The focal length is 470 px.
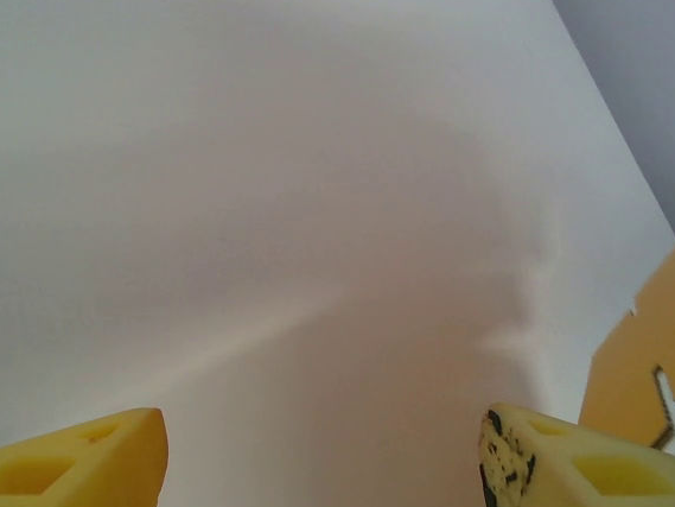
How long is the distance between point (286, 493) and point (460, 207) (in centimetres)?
22.0

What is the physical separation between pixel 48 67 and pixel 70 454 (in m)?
0.170

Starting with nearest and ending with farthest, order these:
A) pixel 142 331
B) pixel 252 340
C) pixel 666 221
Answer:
1. pixel 142 331
2. pixel 252 340
3. pixel 666 221

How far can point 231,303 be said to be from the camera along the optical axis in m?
0.196

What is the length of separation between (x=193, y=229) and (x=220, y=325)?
0.140 feet

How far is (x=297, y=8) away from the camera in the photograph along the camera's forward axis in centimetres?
29.0

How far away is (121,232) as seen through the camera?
177 mm

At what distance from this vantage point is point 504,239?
1.144ft

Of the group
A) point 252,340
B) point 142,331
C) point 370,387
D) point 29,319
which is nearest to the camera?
point 29,319

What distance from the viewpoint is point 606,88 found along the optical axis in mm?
650

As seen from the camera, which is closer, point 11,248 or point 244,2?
point 11,248

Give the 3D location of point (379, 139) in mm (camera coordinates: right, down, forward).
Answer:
(26, -72, 297)

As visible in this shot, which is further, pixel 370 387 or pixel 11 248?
pixel 370 387

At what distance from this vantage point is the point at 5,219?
0.154m

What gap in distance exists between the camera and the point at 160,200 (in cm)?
19.2

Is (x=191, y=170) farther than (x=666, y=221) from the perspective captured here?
No

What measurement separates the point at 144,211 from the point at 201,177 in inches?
1.28

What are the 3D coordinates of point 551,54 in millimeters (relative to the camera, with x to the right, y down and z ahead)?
(249, -232, 552)

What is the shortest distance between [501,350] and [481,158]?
5.96 inches

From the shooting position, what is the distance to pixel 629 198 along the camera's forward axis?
1.795ft

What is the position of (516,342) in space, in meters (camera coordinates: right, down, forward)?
(0.120, 0.060, 0.315)

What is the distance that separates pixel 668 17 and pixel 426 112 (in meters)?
0.464

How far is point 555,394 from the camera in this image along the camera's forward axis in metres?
0.322
